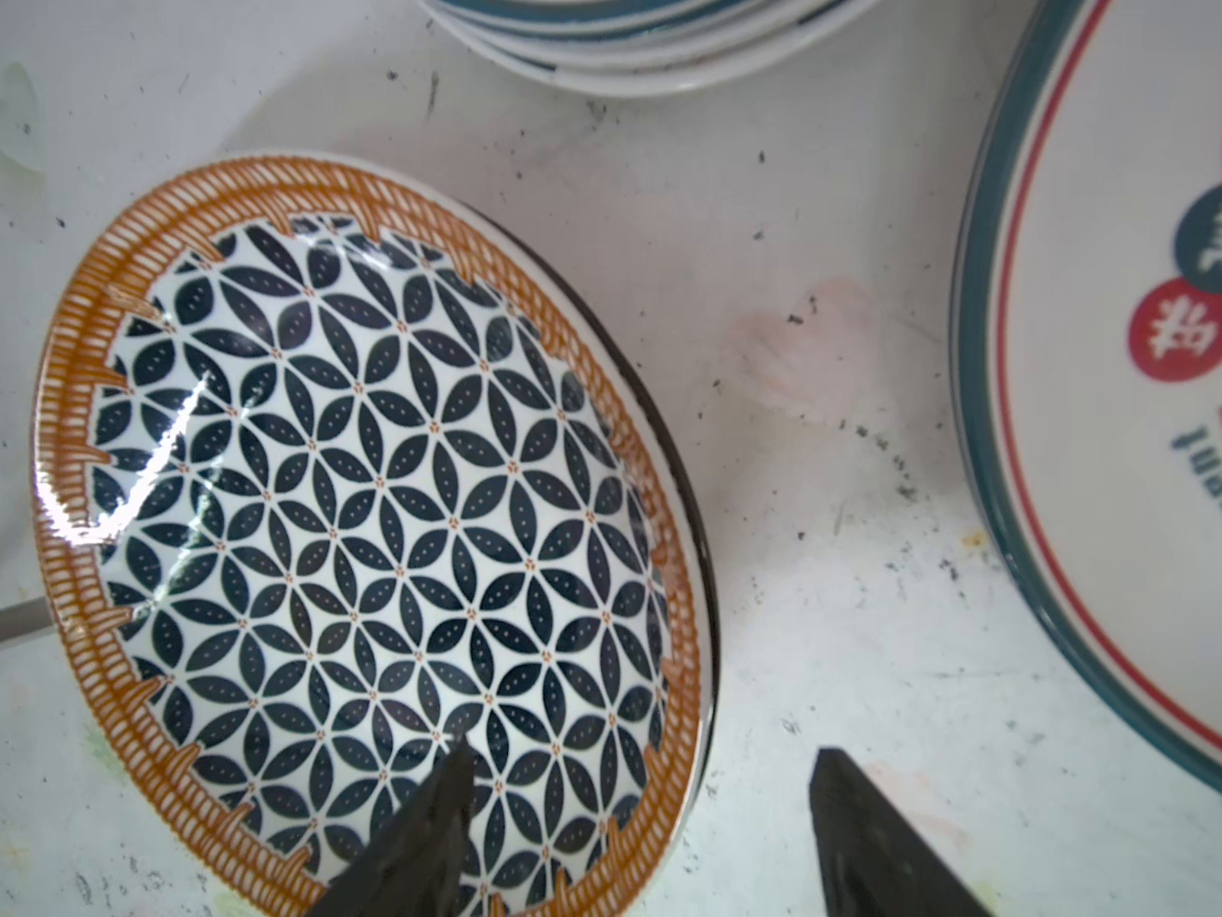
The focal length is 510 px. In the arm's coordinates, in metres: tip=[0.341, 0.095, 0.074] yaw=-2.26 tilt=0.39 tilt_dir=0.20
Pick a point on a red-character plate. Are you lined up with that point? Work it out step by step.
Red-character plate: pixel (1194, 318)
Where the gripper would land: (666, 709)
Error right in the image ~ 0.097 m
Error up in the image ~ 0.077 m
Image right, in the arm's axes = (cos(yaw), sin(yaw)) = (cos(-2.26), sin(-2.26)) = (-0.636, -0.772)
Image up, in the arm's axes = (-sin(yaw), cos(yaw)) = (0.772, -0.636)
Move = error right * image right + error up * image up = 0.097 * (-0.636, -0.772) + 0.077 * (0.772, -0.636) = (-0.002, -0.124) m
Goal = tip + move = (0.341, 0.095) + (-0.002, -0.124) = (0.339, -0.029) m
Length of the move = sqrt((-0.002)**2 + (-0.124)**2) = 0.124 m
Lined up (within 0.02 m)? 0.124 >= 0.02, so no
